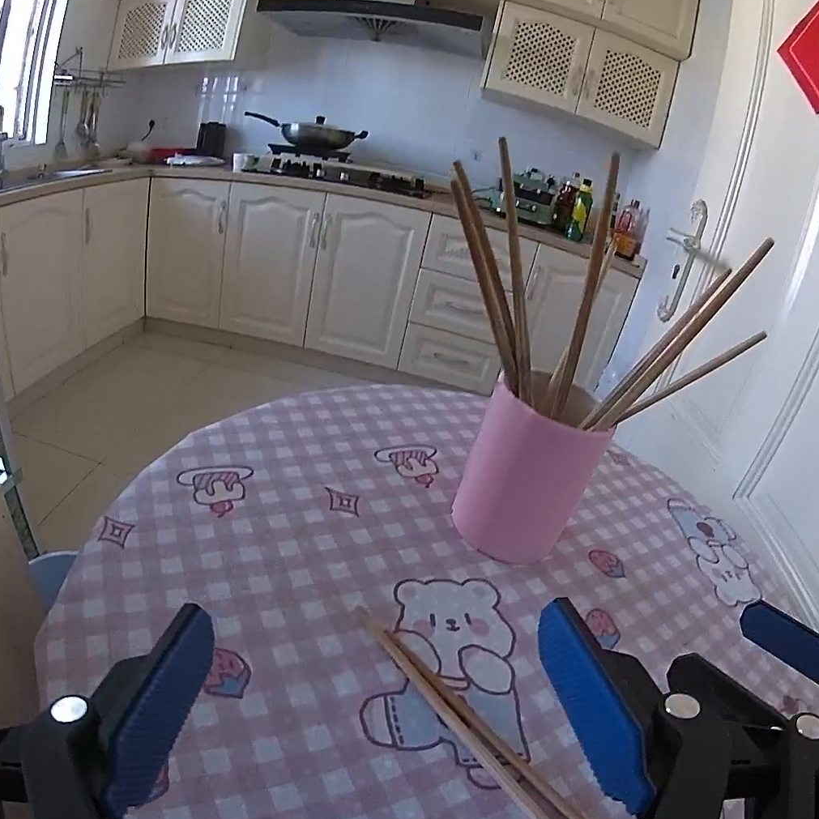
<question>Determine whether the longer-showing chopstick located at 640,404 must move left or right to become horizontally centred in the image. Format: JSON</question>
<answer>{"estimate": "left"}</answer>
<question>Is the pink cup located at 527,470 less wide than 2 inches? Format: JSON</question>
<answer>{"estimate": false}</answer>
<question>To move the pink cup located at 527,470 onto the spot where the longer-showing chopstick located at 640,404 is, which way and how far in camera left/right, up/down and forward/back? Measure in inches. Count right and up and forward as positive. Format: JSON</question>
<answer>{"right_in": 2.6, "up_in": 1.5, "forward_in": -0.8}</answer>
